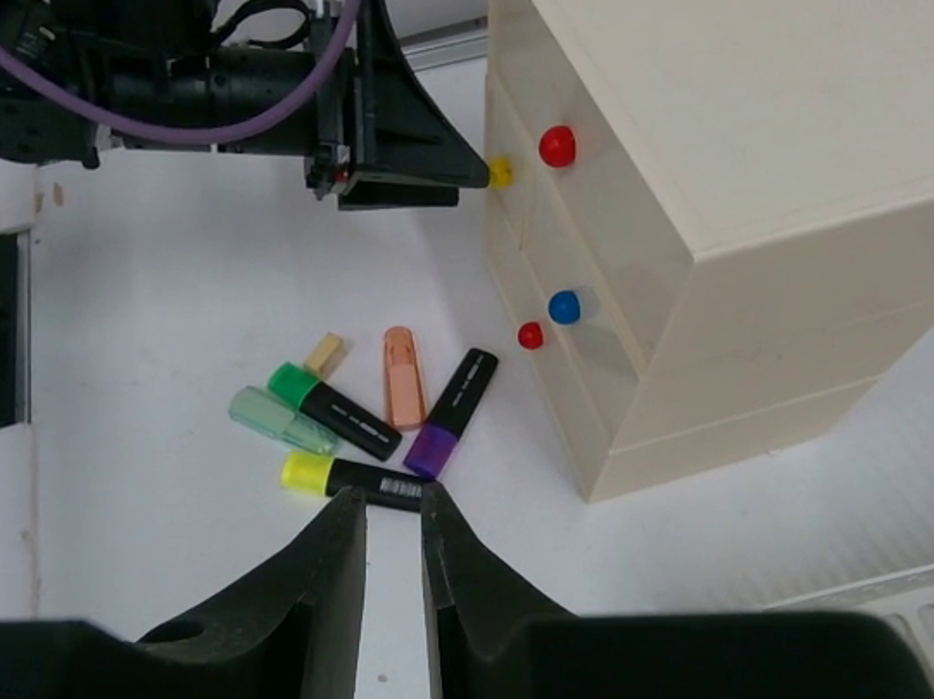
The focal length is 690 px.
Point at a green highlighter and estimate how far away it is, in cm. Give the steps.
Position in the image: (254, 408)
Opposite edges: (235, 398), (335, 449)
Size in pixels = √((335 - 235)² + (449 - 398)²) = 112 px
Actual size ≈ 8.2 cm
Distance from the camera = focal length · actual size / size in pixels = 690 · 8.2 / 112 = 50.5 cm
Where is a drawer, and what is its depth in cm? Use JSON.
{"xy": [580, 428], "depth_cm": 41.9}
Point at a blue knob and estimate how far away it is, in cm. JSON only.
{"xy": [565, 311], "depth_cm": 37.1}
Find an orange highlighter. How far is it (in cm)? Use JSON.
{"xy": [401, 354], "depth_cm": 49.7}
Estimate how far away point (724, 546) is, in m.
0.427
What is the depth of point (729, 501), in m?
0.441
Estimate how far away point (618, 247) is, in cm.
29.6
